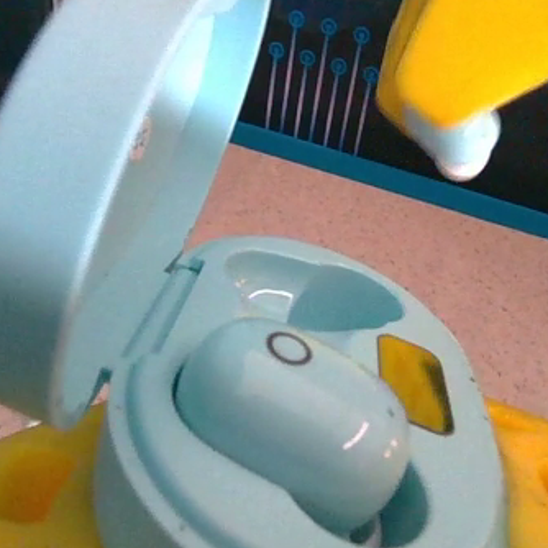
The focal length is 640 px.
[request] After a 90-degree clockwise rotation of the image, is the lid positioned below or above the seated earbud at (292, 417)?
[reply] Above
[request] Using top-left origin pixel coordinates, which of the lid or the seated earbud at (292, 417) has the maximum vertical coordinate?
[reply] The seated earbud
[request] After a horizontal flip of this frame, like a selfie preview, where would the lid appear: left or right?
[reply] Right
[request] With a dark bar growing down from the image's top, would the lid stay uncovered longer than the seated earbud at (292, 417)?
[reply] No
